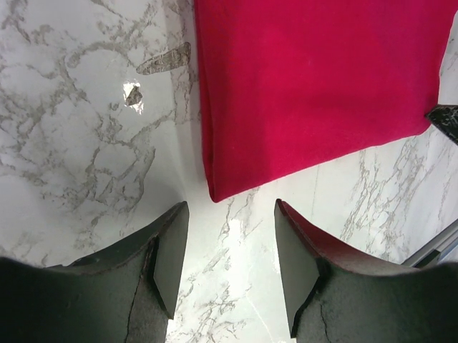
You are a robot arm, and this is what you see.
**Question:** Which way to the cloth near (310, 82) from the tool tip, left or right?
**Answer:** right

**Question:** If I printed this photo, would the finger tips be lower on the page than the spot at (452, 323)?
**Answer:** no

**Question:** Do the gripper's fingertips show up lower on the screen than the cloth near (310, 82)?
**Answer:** yes

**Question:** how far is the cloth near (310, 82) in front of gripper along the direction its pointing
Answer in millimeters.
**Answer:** 58

